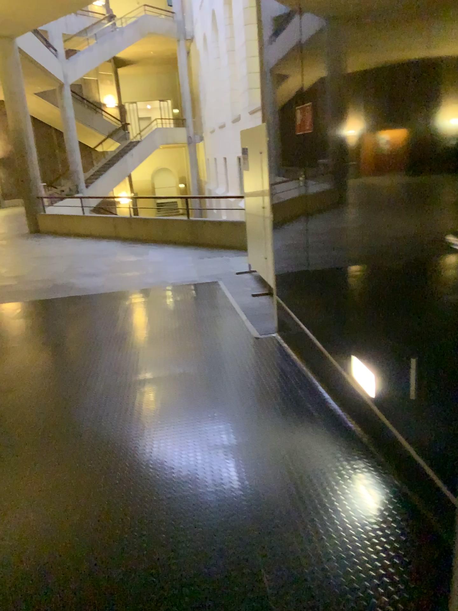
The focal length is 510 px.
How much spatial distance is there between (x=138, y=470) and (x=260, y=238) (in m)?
2.65

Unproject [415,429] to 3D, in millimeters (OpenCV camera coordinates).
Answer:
(697, 487, 1883)

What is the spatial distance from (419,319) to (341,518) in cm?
79

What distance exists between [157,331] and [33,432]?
1.77m

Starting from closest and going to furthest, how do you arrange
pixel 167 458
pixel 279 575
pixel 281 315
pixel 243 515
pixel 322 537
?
pixel 279 575 < pixel 322 537 < pixel 243 515 < pixel 167 458 < pixel 281 315

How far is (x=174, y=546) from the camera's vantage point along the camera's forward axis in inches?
71.4

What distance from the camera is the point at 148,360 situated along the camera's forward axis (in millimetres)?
3807

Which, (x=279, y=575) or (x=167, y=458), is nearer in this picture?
(x=279, y=575)

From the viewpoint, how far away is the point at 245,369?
352 centimetres

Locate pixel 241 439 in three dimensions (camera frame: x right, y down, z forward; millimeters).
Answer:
(65, 706, 2545)

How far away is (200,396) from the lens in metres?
3.13

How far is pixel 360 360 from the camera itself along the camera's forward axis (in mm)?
2404

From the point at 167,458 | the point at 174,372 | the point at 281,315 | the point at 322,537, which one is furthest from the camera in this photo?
the point at 281,315

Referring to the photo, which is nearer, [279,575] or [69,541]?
[279,575]

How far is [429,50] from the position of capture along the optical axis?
1500 mm

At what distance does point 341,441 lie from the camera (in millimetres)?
2459

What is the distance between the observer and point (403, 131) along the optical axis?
174 centimetres

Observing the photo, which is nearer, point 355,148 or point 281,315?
point 355,148

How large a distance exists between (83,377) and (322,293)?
5.71 ft

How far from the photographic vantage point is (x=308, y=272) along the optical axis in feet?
10.5

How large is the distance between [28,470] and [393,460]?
1.70 metres

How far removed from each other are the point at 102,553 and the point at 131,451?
2.38ft

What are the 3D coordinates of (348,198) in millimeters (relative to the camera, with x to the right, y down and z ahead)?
(563, -471, 2365)
